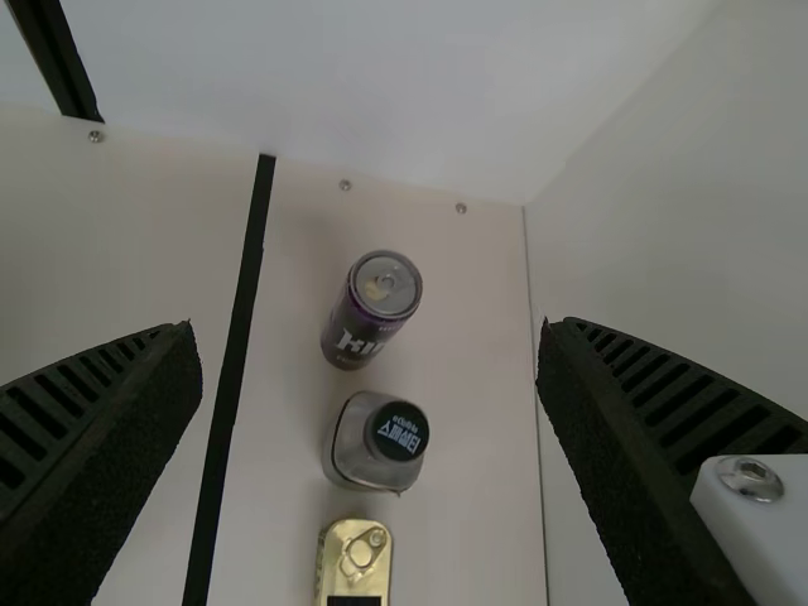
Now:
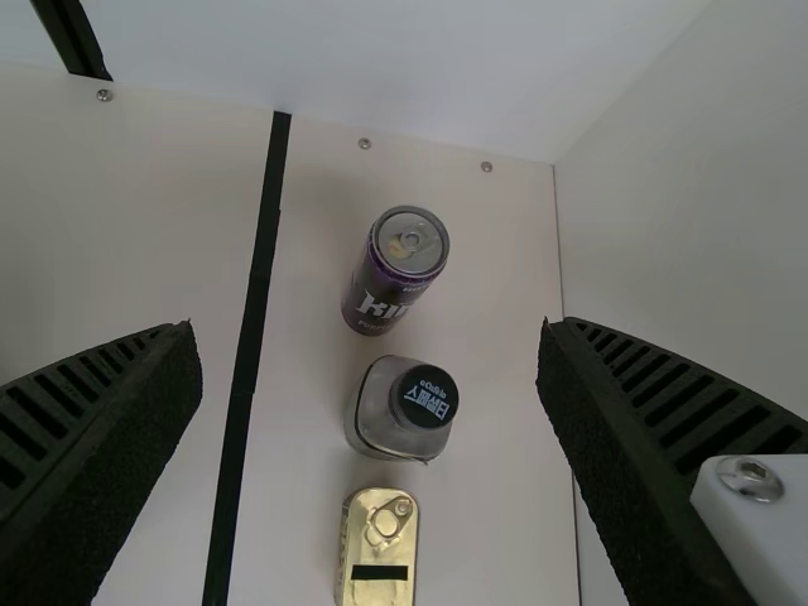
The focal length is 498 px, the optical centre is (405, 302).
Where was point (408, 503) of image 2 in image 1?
[382, 533]
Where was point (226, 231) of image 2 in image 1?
[211, 268]
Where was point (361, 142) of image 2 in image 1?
[342, 183]
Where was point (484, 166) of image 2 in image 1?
[458, 207]
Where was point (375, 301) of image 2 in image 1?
[353, 338]
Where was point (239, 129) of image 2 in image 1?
[225, 170]
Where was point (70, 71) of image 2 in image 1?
[63, 113]
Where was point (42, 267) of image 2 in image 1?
[28, 301]
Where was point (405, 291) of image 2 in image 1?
[381, 329]
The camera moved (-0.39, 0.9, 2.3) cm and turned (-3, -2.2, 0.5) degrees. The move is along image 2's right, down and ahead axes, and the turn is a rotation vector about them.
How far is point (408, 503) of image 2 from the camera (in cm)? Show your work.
Same point in image 1: (382, 533)
Lens distortion: small
With the camera's turn undone = (382, 533) rotated by (3, 2.2, -0.5) degrees = (403, 502)
Parallax in x = 403 - 408 = -5 px, too small to triangulate
Estimated depth ≈ 38.4 cm
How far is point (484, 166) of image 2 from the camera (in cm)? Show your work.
Same point in image 1: (458, 207)
Lens distortion: small
With the camera's turn undone = (458, 207) rotated by (3, 2.2, -0.5) degrees = (477, 179)
Parallax in y = 179 - 166 = 13 px
Pixels from centre = 179 - 302 = -123 px
Depth = (focal length × move down - pixels from centre × move ahead) / parallax = (498 × 0.9 - (-123) × 2.3) / 13 = (448.2 - (-282.9)) / 13 = 731.1 / 13 = 56.2 cm
